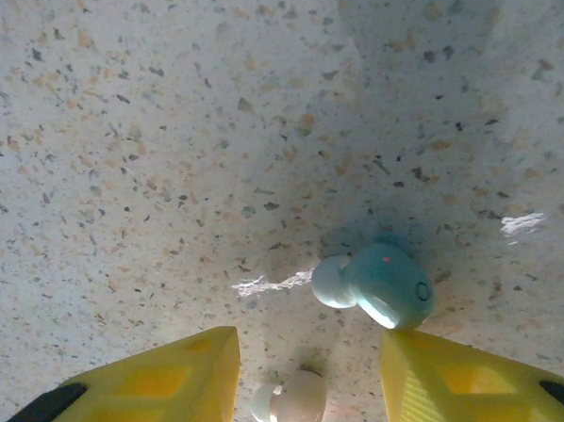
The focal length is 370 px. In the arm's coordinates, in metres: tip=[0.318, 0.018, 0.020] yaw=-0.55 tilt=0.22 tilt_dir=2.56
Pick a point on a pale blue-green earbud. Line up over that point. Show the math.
Pale blue-green earbud: pixel (380, 280)
Going straight down, the gripper lands at: (317, 314)
Offset right in the image: about 0.016 m
Offset up in the image: about 0.022 m
Image right, in the arm's axes = (cos(yaw), sin(yaw)) = (cos(-0.55), sin(-0.55)) = (0.853, -0.523)
Image up, in the arm's axes = (-sin(yaw), cos(yaw)) = (0.523, 0.853)
Move = offset right * image right + offset up * image up = 0.016 * (0.853, -0.523) + 0.022 * (0.523, 0.853) = (0.025, 0.010) m
Target = tip + move = (0.318, 0.018) + (0.025, 0.010) = (0.343, 0.028) m
Distance to move = sqrt(0.025^2 + 0.010^2) = 0.027 m
Lined up to begin with (within 0.02 m)? 0.027 >= 0.02, so no
